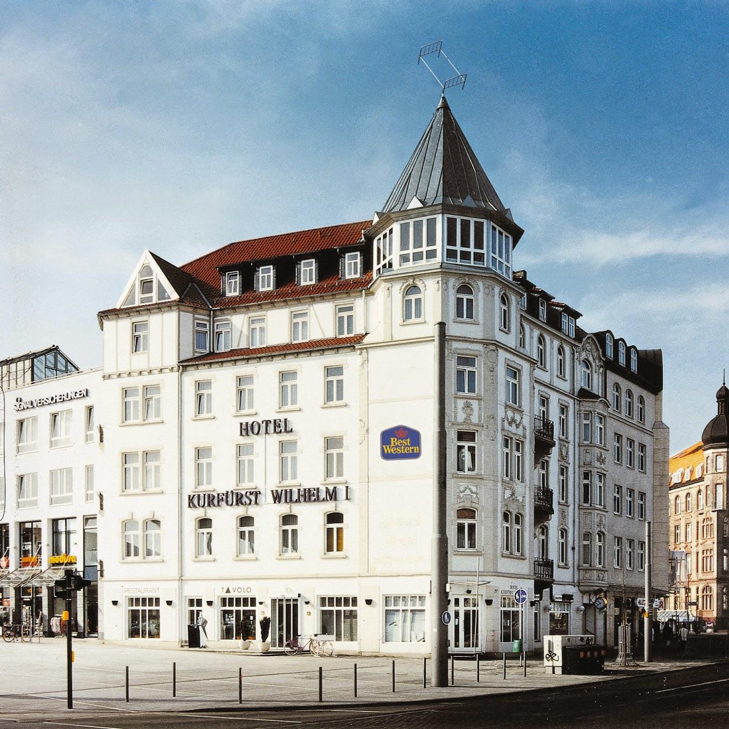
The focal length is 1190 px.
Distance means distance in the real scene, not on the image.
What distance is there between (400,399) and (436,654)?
2210 centimetres

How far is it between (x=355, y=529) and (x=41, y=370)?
3145cm

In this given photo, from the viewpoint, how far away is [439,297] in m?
52.8

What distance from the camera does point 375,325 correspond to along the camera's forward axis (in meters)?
55.9

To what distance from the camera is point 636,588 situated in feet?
240

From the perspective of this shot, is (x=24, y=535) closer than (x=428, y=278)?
No

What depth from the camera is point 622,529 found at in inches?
2840

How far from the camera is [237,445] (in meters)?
58.4

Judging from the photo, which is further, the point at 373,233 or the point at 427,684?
the point at 373,233

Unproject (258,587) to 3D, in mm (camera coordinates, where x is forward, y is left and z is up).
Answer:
(56781, 5053, -10674)

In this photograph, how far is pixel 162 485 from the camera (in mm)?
59781

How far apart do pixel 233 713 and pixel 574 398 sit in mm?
42255

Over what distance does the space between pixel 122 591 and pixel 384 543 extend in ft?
50.5

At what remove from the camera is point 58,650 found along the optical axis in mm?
53875

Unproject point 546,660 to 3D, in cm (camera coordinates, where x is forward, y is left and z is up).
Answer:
(4175, -639, -1039)

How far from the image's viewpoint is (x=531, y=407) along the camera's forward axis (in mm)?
58281

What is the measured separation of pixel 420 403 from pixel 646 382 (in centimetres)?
3024

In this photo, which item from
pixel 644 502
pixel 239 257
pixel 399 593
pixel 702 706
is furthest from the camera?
pixel 644 502

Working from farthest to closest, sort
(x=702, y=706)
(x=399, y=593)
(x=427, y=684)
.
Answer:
(x=399, y=593) → (x=427, y=684) → (x=702, y=706)

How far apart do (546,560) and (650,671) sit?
1616cm

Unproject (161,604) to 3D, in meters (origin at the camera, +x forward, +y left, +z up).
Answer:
(59.09, 10.09, -11.93)

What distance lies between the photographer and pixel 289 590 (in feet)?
183

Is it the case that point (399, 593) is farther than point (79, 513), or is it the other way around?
point (79, 513)
